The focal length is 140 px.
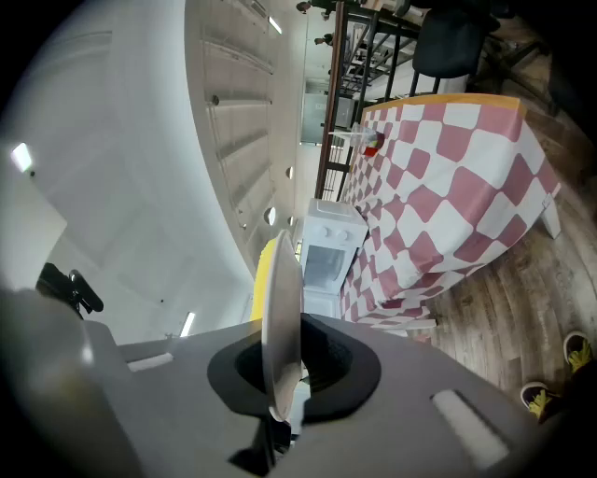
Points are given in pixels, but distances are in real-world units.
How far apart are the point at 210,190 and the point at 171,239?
1.77 meters

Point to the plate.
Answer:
(279, 307)

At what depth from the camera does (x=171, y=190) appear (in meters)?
1.42

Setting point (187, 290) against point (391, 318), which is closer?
point (391, 318)

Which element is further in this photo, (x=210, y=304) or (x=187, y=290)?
(x=210, y=304)

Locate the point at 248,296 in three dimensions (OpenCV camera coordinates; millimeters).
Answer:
(-1265, 1375, 3294)

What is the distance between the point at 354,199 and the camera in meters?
0.80

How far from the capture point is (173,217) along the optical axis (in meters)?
1.79

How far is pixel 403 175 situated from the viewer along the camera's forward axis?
1.021ft

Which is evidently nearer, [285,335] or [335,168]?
[285,335]

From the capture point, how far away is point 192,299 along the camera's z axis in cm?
255.2

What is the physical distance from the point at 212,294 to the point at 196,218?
2114 millimetres

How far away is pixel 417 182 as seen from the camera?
0.26 meters

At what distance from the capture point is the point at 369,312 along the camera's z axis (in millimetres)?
411

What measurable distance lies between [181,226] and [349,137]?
2629mm

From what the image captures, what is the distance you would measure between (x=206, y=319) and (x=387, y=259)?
12.368 ft

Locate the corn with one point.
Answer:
(261,274)

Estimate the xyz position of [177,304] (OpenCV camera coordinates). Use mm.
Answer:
(-2448, 1275, 2177)

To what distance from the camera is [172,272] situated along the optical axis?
2205 millimetres
